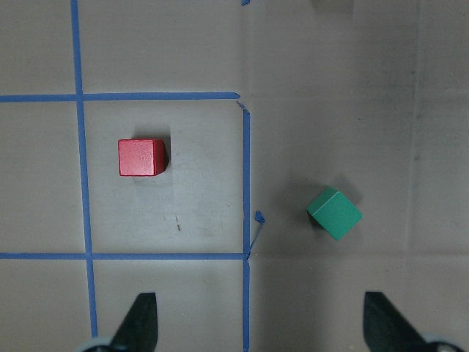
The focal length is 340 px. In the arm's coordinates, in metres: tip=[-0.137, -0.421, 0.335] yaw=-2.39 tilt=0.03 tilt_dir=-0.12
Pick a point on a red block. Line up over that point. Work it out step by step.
Red block: at (142, 157)
Where the gripper would land: (250, 194)
Gap right in the image ≈ -0.141 m
Gap up in the image ≈ 0.060 m
Image right, in the arm's axes = (cos(yaw), sin(yaw)) = (cos(-2.39), sin(-2.39)) = (-0.731, -0.683)
Image up, in the arm's axes = (-sin(yaw), cos(yaw)) = (0.683, -0.731)
Move = gap right × image right + gap up × image up = -0.141 × (-0.731, -0.683) + 0.060 × (0.683, -0.731) = (0.144, 0.052) m
Target = tip + move = (-0.137, -0.421) + (0.144, 0.052) = (0.007, -0.369) m
Length of the move = √(0.144² + 0.052²) = 0.153 m
Lined up before moving (within 0.02 m)? 0.153 ≥ 0.02, so no
